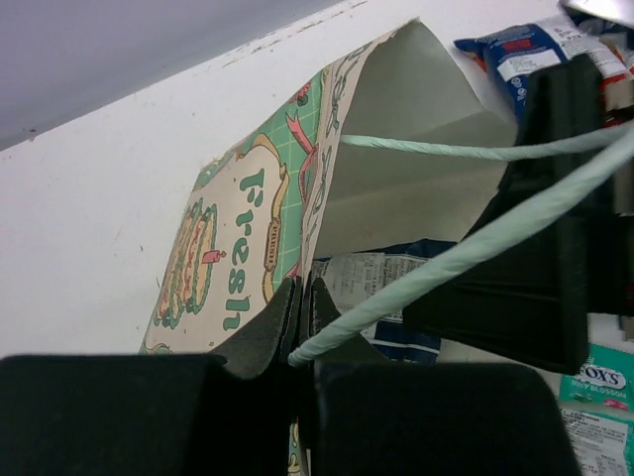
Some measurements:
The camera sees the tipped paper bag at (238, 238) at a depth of 7 inches.
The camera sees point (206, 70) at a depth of 20 inches.
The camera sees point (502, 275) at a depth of 6 inches.
